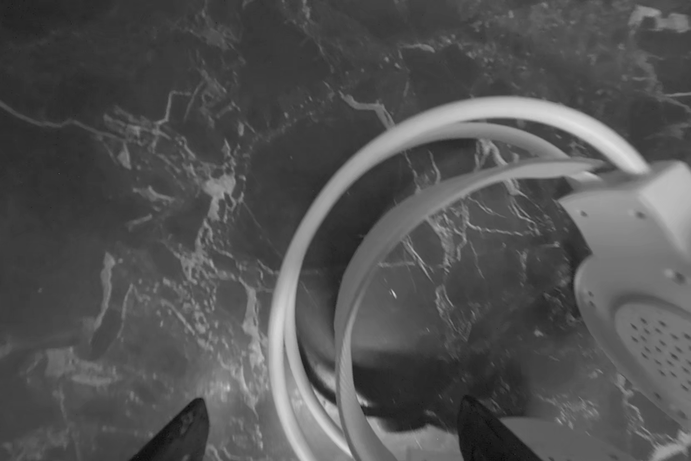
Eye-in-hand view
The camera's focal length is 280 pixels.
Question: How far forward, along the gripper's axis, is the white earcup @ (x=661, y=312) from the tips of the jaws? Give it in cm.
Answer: The along-axis distance from the fingertips to the white earcup @ (x=661, y=312) works out to 3.5 centimetres.

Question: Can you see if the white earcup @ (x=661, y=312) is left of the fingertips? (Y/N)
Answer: N

